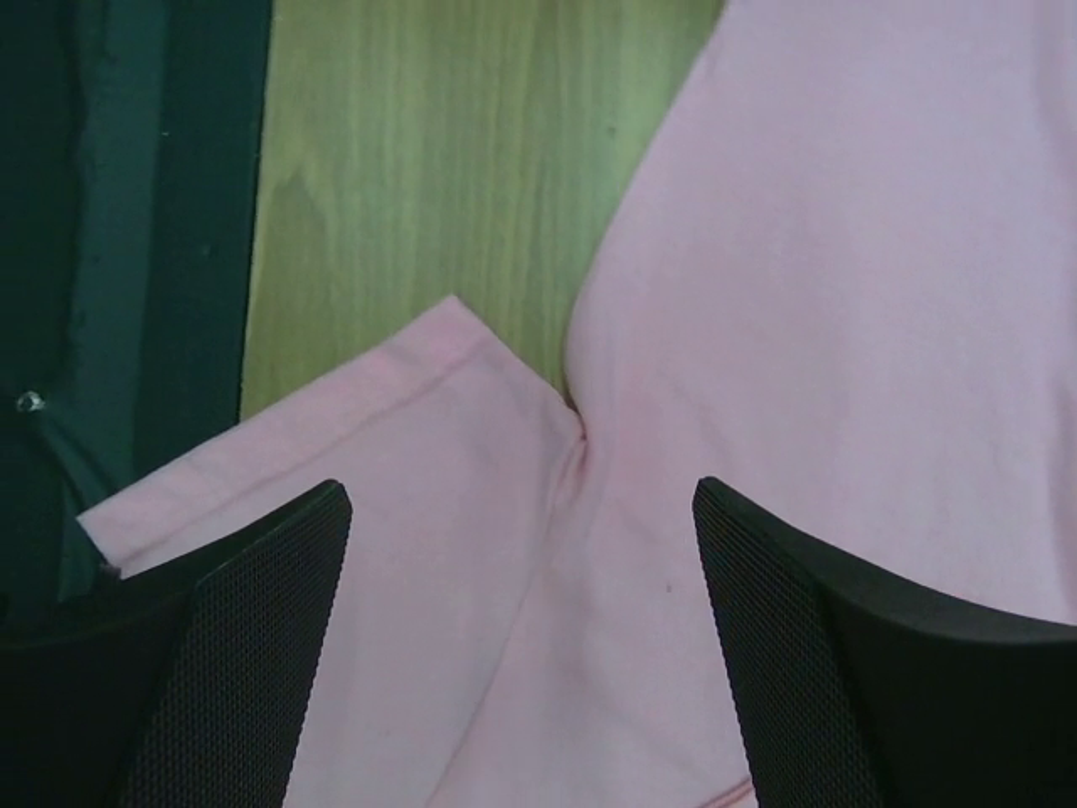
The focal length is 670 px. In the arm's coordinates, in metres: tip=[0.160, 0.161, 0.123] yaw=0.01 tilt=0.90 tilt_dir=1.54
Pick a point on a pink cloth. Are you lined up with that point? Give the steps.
Pink cloth: pixel (825, 320)
Spot straight below the gripper: (513, 467)
Error right in the image ≈ 0.123 m
Error up in the image ≈ 0.056 m
Image right, in the arm's axes = (cos(yaw), sin(yaw)) = (cos(0.01), sin(0.01)) = (1.000, 0.010)
Image up, in the arm's axes = (-sin(yaw), cos(yaw)) = (-0.010, 1.000)
Move = error right × image right + error up × image up = 0.123 × (1.000, 0.010) + 0.056 × (-0.010, 1.000) = (0.122, 0.057) m
Target = tip + move = (0.160, 0.161) + (0.122, 0.057) = (0.282, 0.218) m
Length of the move = √(0.122² + 0.057²) = 0.135 m
Lined up (within 0.02 m)? 0.135 ≥ 0.02, so no
